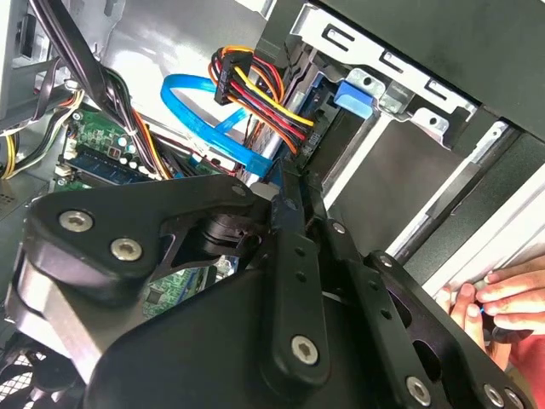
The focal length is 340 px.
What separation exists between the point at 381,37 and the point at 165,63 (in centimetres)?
22.2

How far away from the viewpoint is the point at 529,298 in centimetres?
35.2

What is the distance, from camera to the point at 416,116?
0.494 ft

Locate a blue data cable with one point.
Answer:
[178,108]

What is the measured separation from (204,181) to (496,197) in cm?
13.2

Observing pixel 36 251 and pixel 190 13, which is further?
pixel 190 13

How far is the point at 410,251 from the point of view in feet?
0.560

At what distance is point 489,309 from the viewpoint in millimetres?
380

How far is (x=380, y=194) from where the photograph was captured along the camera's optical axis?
0.246 metres

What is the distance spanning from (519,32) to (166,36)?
0.819 ft

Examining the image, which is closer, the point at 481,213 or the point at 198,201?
the point at 198,201

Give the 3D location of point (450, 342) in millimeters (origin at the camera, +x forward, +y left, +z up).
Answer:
(95, -51, -40)

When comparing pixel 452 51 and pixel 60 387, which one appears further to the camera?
pixel 60 387

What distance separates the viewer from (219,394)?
0.191 feet

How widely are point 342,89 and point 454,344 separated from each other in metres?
0.104

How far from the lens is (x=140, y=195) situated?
0.089m

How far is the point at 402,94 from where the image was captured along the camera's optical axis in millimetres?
146

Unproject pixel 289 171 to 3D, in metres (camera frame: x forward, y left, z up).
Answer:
(0.151, -0.008, 0.014)
